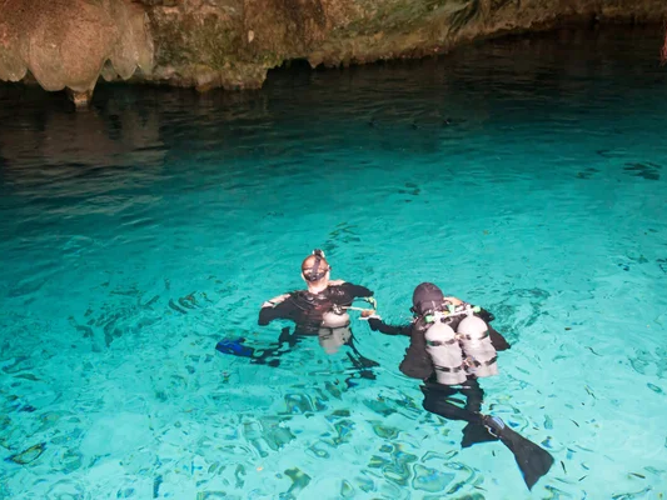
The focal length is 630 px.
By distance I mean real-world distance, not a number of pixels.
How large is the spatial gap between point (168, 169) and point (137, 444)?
23.3 feet

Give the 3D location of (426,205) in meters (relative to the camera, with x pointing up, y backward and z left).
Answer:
(0.66, -9.45, -1.38)

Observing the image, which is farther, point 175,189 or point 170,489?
point 175,189

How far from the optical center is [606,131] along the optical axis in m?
12.6

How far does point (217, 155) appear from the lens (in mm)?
11969

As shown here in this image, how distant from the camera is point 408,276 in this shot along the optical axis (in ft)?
23.9

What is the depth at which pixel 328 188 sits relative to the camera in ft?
33.7

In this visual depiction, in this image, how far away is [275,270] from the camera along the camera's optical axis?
25.1 ft

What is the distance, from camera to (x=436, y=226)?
8.69 m

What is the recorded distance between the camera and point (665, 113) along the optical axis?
13.7m

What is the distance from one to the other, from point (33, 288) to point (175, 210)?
2.62 m

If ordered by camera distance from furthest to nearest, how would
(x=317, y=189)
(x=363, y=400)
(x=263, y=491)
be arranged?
(x=317, y=189) → (x=363, y=400) → (x=263, y=491)

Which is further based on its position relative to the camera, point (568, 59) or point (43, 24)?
point (568, 59)

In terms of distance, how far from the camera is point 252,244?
27.4 ft

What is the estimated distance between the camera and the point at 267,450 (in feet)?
15.9

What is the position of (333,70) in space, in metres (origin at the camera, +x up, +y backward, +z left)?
(5.83, -20.59, 0.00)

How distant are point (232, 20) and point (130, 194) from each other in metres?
8.22

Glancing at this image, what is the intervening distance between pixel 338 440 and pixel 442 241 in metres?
3.90

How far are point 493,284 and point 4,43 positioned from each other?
11113 mm

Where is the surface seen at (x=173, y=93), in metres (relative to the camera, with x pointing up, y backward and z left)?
(4.35, -17.56, 4.44)

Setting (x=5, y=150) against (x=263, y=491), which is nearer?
(x=263, y=491)

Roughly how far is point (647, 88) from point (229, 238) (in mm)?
12594

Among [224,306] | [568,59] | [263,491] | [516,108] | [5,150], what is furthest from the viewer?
[568,59]
